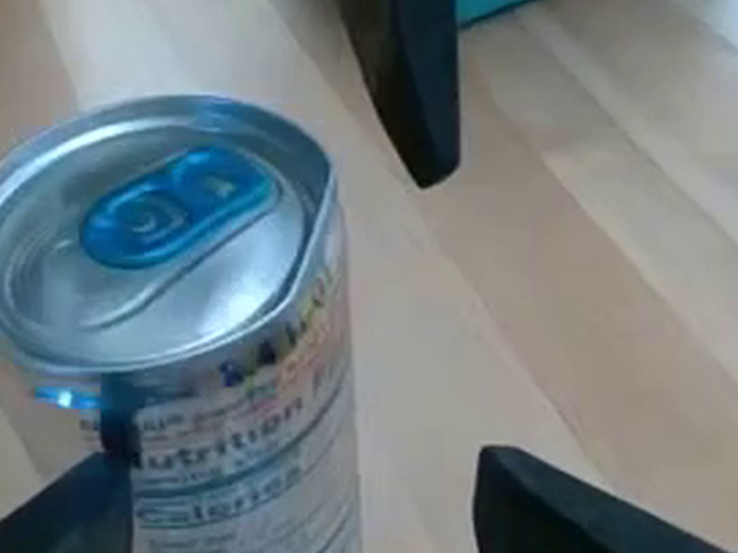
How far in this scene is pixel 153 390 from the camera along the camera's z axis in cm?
10.2

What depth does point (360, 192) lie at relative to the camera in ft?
1.020

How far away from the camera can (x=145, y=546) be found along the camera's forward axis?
0.410ft

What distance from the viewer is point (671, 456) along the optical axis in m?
0.240

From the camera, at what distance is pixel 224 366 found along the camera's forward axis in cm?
10.4

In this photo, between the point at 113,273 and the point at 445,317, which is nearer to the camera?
the point at 113,273

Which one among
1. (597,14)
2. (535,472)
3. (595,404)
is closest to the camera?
(535,472)

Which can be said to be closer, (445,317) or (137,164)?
(137,164)

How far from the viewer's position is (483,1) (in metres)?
0.361

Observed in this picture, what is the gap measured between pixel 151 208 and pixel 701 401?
18.5 cm

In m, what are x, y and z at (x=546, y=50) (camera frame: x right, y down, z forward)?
(0.066, -0.086, 0.362)

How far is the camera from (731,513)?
0.751ft

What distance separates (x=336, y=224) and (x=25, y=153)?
0.145 ft

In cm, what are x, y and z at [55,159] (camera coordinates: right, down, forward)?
(-4.4, -1.6, 12.0)

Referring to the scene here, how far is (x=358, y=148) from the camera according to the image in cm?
32.6

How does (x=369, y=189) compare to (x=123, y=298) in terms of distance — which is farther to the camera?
(x=369, y=189)

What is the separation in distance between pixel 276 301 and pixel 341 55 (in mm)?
275

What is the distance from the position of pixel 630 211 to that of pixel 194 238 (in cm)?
21.8

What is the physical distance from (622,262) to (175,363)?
0.210 meters

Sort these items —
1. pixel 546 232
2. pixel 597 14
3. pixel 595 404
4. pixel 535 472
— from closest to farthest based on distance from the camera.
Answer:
pixel 535 472
pixel 595 404
pixel 546 232
pixel 597 14

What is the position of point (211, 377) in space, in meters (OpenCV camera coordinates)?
(-0.019, 0.012, 0.104)

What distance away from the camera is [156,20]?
15.35 inches
